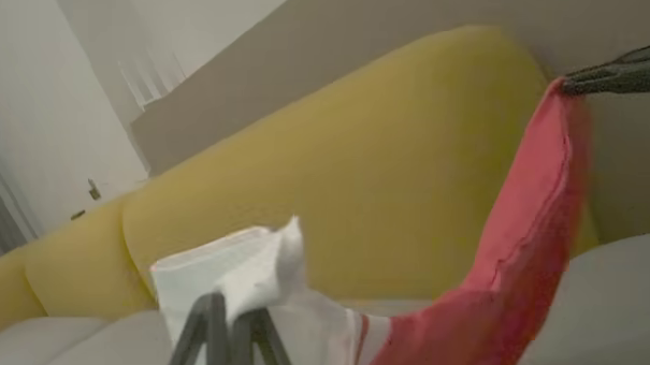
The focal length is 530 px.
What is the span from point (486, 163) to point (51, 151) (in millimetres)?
2138

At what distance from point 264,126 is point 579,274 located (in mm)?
612

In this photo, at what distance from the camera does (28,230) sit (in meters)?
3.061

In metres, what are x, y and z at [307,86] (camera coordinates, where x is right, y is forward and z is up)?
(-0.044, 1.260, 0.216)

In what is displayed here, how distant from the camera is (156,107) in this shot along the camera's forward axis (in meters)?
1.682

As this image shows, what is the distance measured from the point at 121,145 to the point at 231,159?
0.962 metres

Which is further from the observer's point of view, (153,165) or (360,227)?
(153,165)

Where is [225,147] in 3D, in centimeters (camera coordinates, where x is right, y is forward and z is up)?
(-21.5, 114.3, 7.6)

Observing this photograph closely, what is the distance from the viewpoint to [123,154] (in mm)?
1884

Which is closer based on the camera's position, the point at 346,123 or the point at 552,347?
the point at 552,347

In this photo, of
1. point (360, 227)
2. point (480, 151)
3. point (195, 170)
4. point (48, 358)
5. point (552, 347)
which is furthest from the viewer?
point (48, 358)

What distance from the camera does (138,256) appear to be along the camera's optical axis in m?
1.467

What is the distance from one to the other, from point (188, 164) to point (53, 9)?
0.973 metres

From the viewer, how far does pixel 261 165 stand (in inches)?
39.32

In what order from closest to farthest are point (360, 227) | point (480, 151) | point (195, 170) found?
point (480, 151)
point (360, 227)
point (195, 170)

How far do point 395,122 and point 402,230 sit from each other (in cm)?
16.1

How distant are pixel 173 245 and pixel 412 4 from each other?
0.754 m

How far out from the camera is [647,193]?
91.9 cm

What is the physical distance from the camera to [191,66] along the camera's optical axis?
6.223 ft

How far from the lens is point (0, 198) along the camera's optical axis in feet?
10.222

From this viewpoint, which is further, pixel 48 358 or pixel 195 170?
pixel 48 358

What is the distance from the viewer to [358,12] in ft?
3.655

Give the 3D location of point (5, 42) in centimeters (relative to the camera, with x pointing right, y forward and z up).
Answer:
(-134.3, 213.2, 61.1)
